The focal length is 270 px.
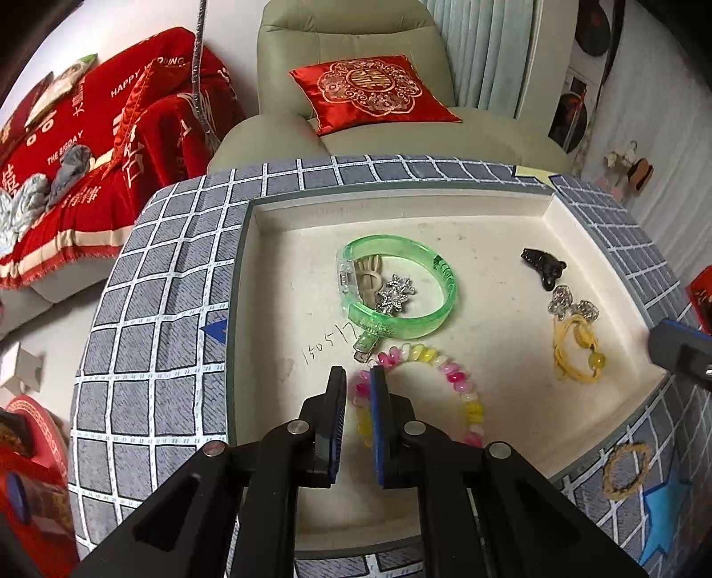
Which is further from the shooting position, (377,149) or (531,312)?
(377,149)

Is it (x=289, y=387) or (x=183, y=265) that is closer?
(x=289, y=387)

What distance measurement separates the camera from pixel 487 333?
0.157m

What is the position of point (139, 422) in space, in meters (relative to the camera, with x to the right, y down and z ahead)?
(-0.136, 0.073, 0.118)

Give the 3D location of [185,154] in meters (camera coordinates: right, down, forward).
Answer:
(-0.438, -0.378, 0.512)

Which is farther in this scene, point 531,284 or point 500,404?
point 531,284

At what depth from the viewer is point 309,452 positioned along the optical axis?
0.070m

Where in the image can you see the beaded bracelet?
(449,377)

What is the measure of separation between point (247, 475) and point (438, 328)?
129 mm

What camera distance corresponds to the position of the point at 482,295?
174 millimetres

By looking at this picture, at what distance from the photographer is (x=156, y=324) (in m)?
0.157

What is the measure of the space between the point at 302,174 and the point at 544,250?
0.257 m

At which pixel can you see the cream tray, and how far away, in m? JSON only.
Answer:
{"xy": [284, 275], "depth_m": 0.180}

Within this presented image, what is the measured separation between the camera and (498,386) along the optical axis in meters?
0.137

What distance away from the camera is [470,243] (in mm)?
203

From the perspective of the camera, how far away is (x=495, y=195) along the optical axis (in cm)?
21.2

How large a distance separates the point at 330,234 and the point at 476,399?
0.152 meters

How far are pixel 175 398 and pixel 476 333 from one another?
0.187 metres

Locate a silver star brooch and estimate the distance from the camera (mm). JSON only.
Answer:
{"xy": [393, 293], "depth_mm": 168}

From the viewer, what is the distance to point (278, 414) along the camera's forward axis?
12.8 centimetres
